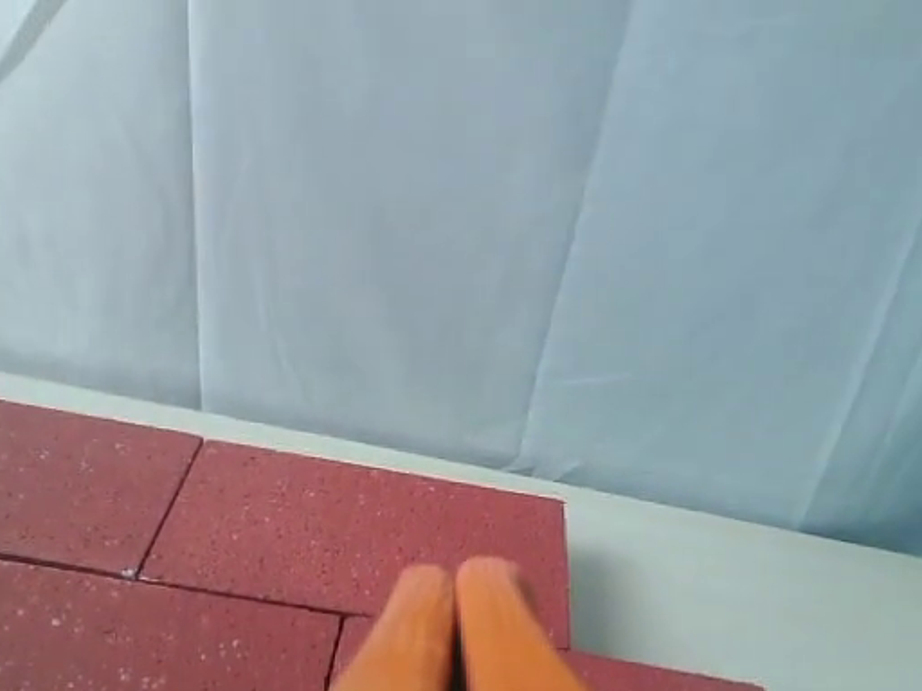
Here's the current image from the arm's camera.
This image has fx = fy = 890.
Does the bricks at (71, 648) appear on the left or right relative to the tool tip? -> Left
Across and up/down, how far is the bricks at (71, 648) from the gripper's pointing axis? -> Left by 18.8 cm, down by 19.7 cm
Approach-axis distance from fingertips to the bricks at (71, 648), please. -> 26.7 cm
